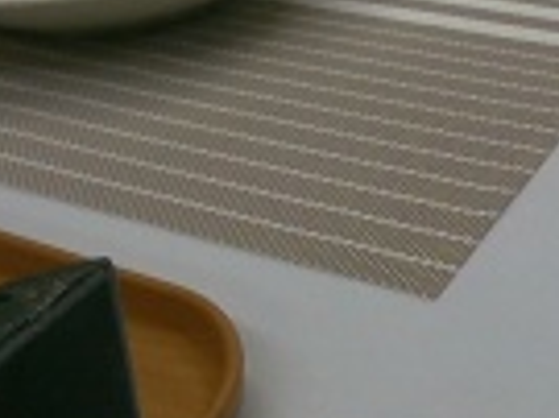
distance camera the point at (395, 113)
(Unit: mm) 301 millimetres
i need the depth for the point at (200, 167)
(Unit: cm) 29.0 centimetres
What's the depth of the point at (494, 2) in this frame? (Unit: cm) 37.3 centimetres
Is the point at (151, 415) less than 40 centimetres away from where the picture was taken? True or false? true
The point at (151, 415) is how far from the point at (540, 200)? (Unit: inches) 4.8 inches
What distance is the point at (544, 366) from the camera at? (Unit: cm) 19.2 centimetres
